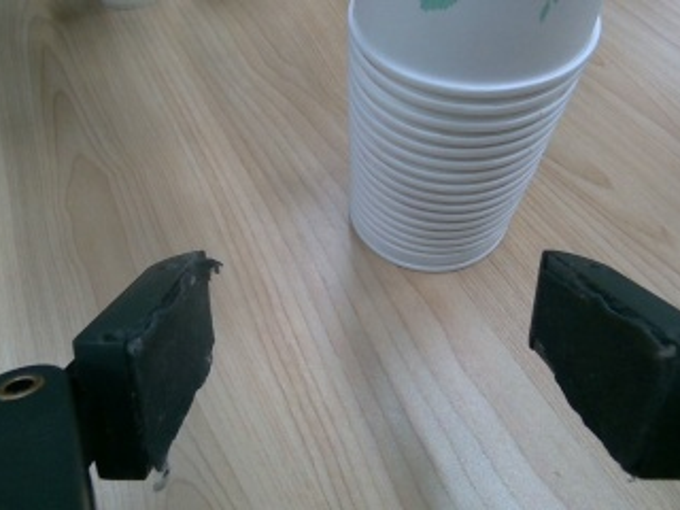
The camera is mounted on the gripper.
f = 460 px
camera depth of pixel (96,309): 19cm.
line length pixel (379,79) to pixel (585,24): 5cm.
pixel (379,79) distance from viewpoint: 13cm.
